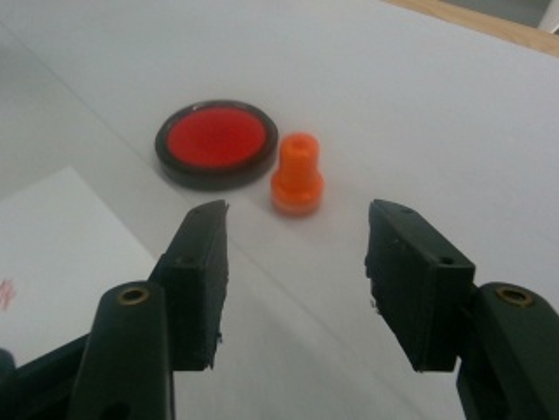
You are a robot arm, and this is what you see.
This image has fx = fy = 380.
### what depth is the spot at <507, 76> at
28 cm

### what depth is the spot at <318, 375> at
14 cm

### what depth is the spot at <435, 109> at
25 cm

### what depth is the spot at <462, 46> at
31 cm

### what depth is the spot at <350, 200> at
20 cm

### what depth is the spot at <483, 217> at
19 cm

